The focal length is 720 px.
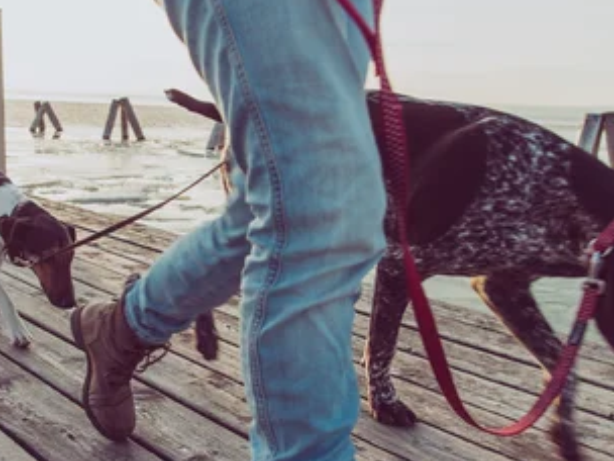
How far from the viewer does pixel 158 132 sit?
21403 mm

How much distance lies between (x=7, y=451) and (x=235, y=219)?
2.86 feet

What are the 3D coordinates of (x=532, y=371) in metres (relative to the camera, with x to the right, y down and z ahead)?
(0.78, 0.50, 2.68)

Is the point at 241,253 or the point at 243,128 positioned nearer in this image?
the point at 243,128

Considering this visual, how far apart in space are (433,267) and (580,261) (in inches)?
14.9

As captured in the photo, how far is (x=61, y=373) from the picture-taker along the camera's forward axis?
7.51 feet

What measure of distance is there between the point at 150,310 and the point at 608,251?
1.11m

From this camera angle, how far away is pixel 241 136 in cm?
115

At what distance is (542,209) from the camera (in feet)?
6.84

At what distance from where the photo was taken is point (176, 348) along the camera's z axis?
2615 millimetres

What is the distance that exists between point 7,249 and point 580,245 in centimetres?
196

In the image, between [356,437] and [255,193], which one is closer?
[255,193]

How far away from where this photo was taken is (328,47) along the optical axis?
115 centimetres

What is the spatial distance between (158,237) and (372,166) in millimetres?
3439

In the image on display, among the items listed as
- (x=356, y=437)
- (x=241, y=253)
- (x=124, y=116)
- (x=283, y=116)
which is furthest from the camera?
(x=124, y=116)

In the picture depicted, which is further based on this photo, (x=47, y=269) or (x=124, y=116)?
(x=124, y=116)

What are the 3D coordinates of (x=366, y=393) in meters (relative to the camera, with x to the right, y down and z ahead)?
(0.19, 0.53, 2.36)

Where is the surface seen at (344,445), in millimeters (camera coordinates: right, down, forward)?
(59, 356, 1194)

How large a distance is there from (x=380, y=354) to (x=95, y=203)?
5079 mm

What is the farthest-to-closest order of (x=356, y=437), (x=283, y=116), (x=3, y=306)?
(x=3, y=306), (x=356, y=437), (x=283, y=116)

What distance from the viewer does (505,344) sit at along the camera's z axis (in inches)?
116

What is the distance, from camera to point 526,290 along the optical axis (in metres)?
2.32

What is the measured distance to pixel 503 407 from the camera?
2348 millimetres
